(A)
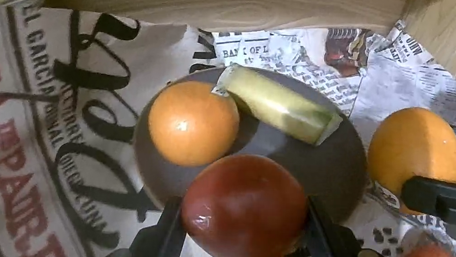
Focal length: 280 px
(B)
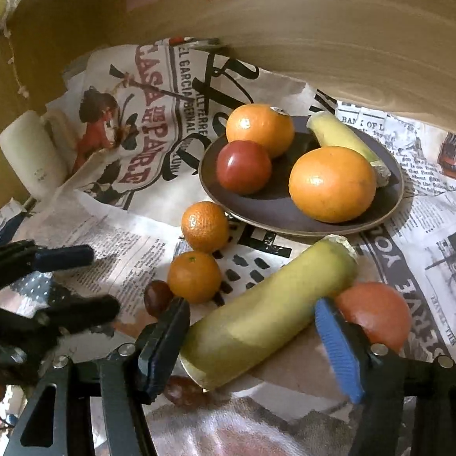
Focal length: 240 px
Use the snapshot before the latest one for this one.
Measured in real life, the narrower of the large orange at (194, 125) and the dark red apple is the dark red apple.
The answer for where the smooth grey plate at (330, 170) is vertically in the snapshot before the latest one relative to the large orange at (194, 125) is down.
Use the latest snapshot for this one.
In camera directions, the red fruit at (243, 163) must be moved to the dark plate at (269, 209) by 0.8 inches to the right, 1.3 inches down and 0.5 inches forward.
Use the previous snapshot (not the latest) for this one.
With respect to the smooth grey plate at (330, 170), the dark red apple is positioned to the left in the frame.
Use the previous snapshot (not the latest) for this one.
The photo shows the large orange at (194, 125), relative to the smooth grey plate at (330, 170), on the left.
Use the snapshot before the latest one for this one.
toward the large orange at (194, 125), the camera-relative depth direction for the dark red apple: farther
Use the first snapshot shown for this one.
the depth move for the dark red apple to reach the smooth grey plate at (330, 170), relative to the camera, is farther
